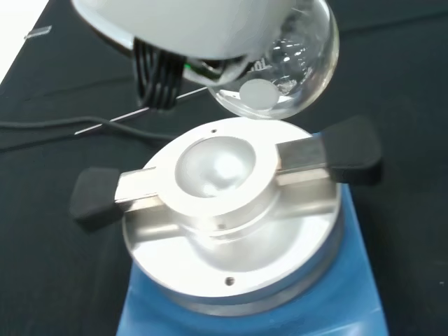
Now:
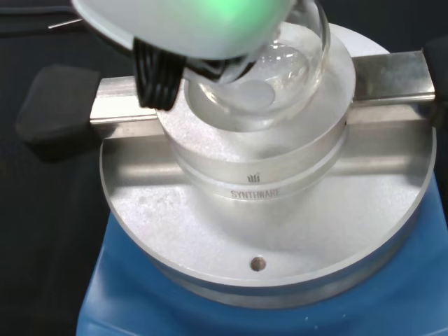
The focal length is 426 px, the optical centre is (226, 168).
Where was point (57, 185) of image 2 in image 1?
[90, 253]
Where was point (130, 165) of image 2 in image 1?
[143, 228]
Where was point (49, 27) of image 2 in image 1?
[75, 133]
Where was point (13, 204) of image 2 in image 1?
[57, 272]
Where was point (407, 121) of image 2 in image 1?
[315, 180]
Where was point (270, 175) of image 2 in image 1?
[232, 222]
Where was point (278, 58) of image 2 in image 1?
[227, 151]
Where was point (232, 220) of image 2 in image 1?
[212, 256]
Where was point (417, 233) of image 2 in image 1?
[343, 254]
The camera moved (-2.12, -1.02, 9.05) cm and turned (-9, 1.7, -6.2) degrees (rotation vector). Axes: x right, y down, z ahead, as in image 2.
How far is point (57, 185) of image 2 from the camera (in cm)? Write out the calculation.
In image 1: (90, 253)
Lens distortion: small
Without the rotation = (90, 253) rotated by (9, -1.7, 6.2) degrees = (73, 170)
Disparity in x = 73 - 57 = 16 px
Pixels from centre = 73 - 226 = -153 px
Depth = (focal length * move right - pixels from centre * move ahead) / disparity = (426 * (-2.12) - (-153) * 9.05) / 16 = (-903.12 - (-1384.65)) / 16 = 481.53 / 16 = 30.1 cm
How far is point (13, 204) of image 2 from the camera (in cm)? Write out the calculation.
In image 1: (57, 272)
Lens distortion: small
Without the rotation = (57, 272) rotated by (9, -1.7, 6.2) degrees = (40, 185)
Disparity in x = 40 - 13 = 27 px
Pixels from centre = 40 - 226 = -186 px
Depth = (focal length * move right - pixels from centre * move ahead) / disparity = (426 * (-2.12) - (-186) * 9.05) / 27 = (-903.12 - (-1683.3)) / 27 = 780.18 / 27 = 28.9 cm
